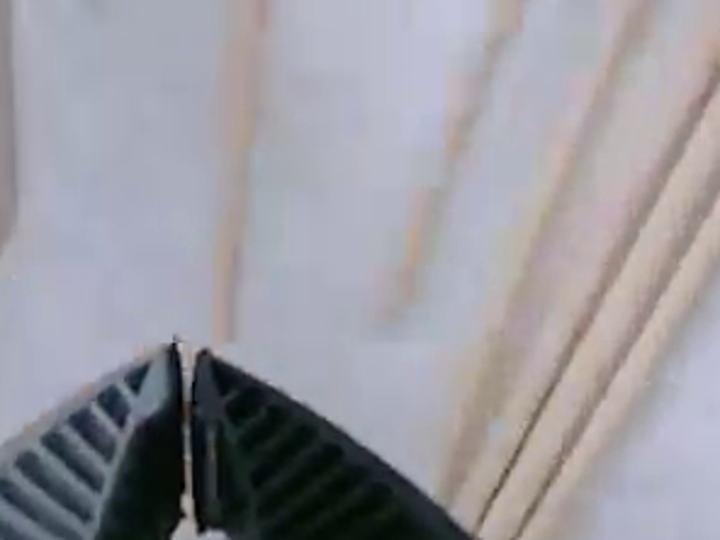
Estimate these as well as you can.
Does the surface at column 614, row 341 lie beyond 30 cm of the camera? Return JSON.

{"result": false}

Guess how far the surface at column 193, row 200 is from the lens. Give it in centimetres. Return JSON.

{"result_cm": 20.7}

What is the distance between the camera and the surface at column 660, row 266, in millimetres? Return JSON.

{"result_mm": 184}

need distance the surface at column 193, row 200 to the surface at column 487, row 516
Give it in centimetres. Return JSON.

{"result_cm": 7.9}

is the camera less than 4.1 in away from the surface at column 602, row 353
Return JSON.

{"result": false}

